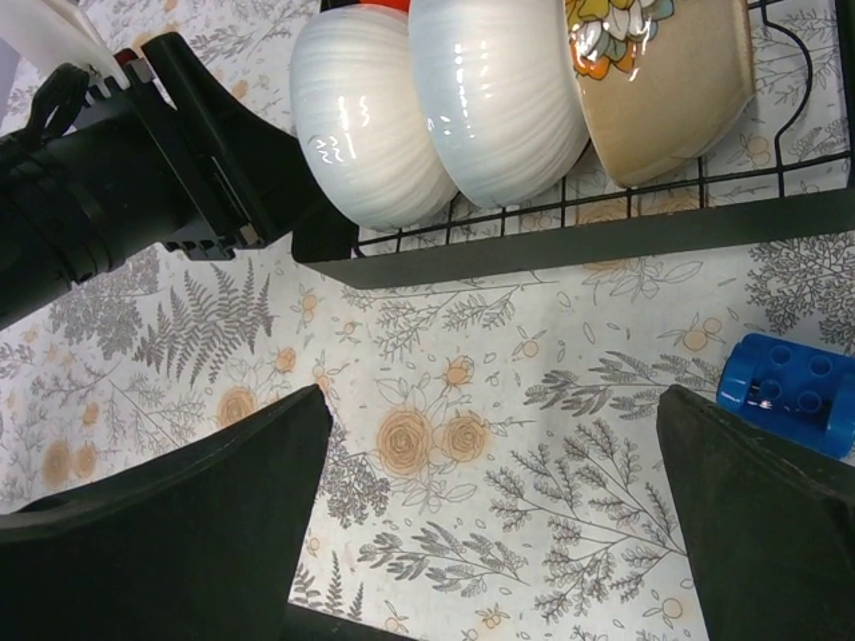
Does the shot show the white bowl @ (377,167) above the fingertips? yes
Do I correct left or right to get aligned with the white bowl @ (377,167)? left
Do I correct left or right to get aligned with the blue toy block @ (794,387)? right
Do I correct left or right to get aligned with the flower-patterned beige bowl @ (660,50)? right
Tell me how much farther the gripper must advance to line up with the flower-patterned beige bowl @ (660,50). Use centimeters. approximately 13.5 centimeters
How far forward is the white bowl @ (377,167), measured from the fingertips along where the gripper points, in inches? approximately 6.1 inches
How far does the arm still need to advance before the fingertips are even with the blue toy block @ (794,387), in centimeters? approximately 5.8 centimeters
